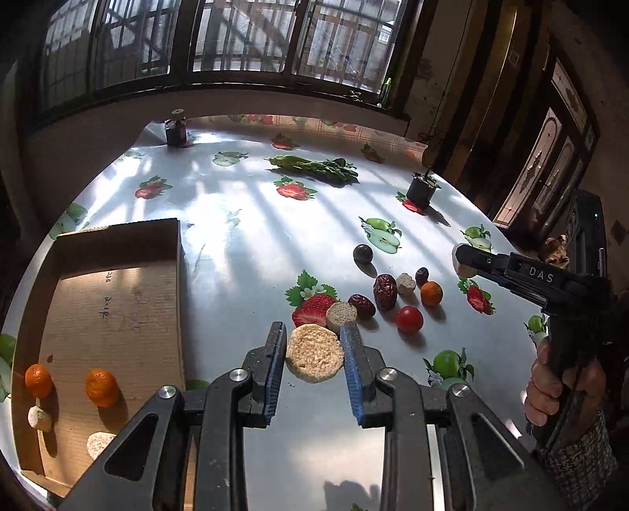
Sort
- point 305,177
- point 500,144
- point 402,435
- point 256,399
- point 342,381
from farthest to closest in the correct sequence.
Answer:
point 500,144 > point 305,177 > point 342,381 > point 256,399 > point 402,435

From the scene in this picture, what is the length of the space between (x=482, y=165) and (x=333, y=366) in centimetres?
162.6

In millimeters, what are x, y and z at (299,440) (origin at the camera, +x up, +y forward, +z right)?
(-142, 157, -11)

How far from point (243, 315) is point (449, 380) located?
0.238m

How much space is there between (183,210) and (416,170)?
2.222 feet

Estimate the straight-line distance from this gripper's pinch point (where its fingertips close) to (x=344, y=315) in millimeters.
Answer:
106

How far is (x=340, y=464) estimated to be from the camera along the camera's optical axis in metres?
0.146

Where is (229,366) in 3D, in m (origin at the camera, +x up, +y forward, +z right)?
(-0.090, 0.191, -0.074)

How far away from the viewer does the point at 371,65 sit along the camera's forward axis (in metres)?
1.043

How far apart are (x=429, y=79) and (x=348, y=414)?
1682 millimetres

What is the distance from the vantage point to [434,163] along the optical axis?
1.385 m

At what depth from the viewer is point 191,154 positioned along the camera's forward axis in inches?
18.60

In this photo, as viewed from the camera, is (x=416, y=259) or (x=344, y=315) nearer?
(x=344, y=315)

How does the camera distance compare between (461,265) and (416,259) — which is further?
(416,259)

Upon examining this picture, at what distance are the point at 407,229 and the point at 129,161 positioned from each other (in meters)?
0.626

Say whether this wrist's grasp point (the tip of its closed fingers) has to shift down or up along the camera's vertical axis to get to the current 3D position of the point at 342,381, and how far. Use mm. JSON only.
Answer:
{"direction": "down", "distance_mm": 72}

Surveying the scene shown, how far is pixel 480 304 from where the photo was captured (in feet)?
1.033

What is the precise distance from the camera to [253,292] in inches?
9.97

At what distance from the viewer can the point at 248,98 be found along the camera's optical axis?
99.3 cm

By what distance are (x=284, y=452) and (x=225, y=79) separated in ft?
4.928

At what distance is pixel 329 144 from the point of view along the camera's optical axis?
2.105 ft

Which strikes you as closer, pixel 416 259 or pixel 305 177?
pixel 416 259

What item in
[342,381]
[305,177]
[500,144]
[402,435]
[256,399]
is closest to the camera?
[402,435]

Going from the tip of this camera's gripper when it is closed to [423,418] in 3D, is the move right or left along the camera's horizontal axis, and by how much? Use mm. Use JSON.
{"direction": "right", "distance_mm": 32}

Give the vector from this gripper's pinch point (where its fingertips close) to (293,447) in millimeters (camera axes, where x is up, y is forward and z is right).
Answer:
(-111, 22, -16)

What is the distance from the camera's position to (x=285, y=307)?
0.249 metres

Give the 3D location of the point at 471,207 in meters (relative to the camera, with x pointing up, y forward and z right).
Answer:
(0.146, 0.509, 0.404)
